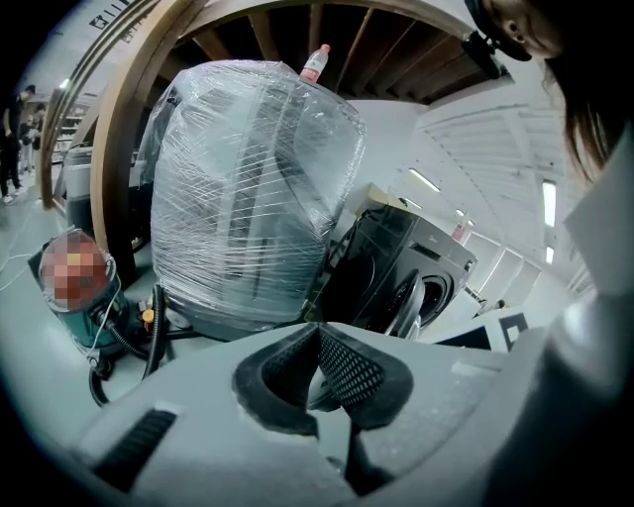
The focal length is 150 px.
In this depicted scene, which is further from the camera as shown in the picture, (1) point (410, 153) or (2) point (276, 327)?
(1) point (410, 153)

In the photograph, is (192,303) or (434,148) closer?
(192,303)

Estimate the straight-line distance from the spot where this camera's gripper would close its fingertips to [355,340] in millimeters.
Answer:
32

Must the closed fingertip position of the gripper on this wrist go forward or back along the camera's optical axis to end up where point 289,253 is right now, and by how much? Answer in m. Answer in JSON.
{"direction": "forward", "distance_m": 0.347}

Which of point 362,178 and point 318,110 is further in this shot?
point 362,178

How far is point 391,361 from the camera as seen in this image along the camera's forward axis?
5.7cm

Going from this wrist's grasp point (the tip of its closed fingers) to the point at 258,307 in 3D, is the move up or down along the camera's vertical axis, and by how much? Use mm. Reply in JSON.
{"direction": "down", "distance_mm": 162}

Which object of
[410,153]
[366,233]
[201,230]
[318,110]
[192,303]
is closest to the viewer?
[318,110]

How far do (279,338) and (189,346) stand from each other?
795mm

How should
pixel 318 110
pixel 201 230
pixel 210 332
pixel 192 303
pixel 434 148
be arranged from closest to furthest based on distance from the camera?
pixel 318 110
pixel 201 230
pixel 192 303
pixel 210 332
pixel 434 148

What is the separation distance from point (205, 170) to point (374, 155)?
188.2cm

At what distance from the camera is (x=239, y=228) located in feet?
1.252

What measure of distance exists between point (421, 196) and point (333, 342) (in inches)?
245.69

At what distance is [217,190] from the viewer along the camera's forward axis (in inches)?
12.96

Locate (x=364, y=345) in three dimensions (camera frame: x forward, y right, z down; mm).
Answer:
(75, 27, 55)

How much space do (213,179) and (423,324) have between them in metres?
1.202

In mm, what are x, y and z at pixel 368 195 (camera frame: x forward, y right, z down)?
(1745, 634, -671)

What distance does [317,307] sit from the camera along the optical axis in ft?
3.580

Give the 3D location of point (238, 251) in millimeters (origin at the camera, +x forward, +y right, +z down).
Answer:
(406, -229, 4)

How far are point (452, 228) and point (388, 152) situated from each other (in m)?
5.990

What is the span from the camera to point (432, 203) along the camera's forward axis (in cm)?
475.5

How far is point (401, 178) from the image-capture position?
421.8 centimetres

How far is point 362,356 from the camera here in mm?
65

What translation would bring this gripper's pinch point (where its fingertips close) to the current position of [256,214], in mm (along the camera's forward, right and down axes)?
(268, -170, -147)

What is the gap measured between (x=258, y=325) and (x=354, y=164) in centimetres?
71.5

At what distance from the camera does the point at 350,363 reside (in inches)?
2.82

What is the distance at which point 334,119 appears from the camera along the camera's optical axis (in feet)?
1.081
